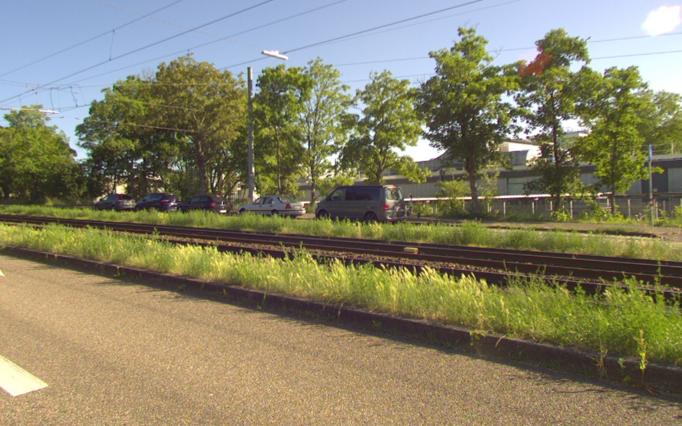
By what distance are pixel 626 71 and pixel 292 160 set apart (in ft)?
74.5

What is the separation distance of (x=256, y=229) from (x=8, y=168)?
66.5 meters

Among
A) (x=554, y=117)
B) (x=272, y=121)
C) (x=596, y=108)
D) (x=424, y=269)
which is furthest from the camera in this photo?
(x=272, y=121)

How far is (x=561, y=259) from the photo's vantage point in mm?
10738

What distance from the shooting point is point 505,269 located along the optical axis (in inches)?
388

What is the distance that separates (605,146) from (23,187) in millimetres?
78436

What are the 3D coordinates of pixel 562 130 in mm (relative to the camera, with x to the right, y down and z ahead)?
(12039, -4407, 27574)

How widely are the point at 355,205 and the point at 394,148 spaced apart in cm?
1407

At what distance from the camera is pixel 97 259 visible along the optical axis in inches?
364

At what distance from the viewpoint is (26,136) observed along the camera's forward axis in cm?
6093

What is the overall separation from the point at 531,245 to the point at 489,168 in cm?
1763

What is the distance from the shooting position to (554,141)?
1112 inches

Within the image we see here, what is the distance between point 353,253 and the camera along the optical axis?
12082 millimetres

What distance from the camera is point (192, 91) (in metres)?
37.7

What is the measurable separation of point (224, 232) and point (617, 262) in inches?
505

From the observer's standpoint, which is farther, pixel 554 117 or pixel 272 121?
pixel 272 121

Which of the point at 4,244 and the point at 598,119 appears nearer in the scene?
the point at 4,244

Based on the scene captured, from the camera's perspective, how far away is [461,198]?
32926 millimetres

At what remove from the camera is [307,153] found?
139ft

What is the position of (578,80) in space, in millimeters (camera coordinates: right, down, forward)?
(13299, -7259, 28319)

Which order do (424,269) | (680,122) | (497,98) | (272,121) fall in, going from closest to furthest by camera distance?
(424,269) → (497,98) → (272,121) → (680,122)

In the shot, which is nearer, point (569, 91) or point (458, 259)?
point (458, 259)

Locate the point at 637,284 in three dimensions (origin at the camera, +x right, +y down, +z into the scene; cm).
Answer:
(456, 106, 803)
